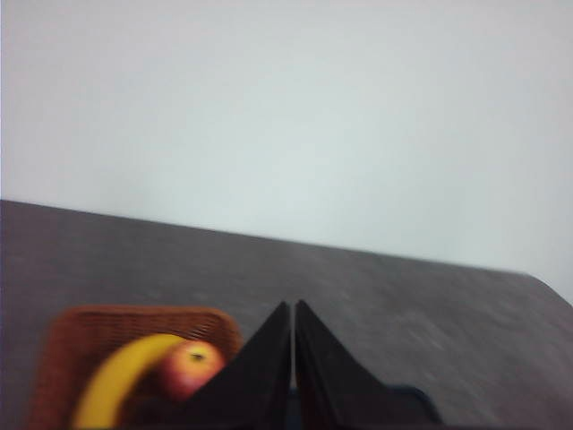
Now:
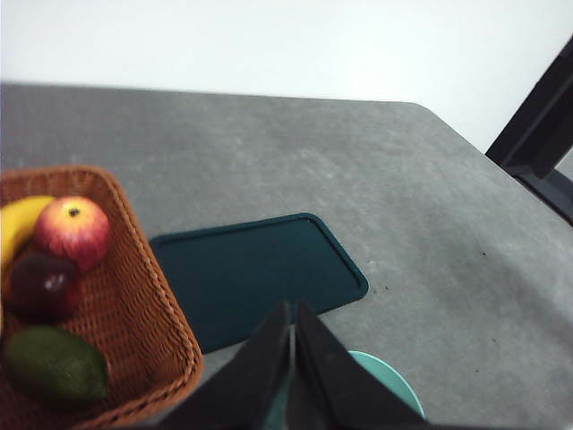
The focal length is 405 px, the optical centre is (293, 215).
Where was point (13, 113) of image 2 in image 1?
[159, 249]
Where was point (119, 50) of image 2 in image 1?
[253, 205]
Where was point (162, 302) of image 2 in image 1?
out of view
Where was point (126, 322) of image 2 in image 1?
out of view
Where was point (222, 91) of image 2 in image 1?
[333, 245]
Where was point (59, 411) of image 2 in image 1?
out of view
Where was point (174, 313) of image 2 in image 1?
out of view
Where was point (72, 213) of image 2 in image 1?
[195, 358]
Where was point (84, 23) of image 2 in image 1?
[231, 183]
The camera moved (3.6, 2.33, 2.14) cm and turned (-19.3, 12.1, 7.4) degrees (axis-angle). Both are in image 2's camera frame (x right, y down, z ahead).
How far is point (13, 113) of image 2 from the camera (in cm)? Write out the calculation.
Same point in image 1: (159, 249)
Lens distortion: small
With the camera's turn undone = (159, 249) rotated by (19.3, -12.1, -7.4) degrees = (47, 132)
Shift in x = 47 - 13 = 34 px
Pixels from centre = 47 - 293 = -246 px
Depth = (focal length * move right - pixels from centre * move ahead) / shift = (405 * 3.6 - (-246) * 2.14) / 34 = (1458 - (-526.44)) / 34 = 1984.44 / 34 = 58.4 cm
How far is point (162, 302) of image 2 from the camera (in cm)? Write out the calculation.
Same point in image 1: out of view, so can't triangulate
Estimated depth ~ 37.8 cm
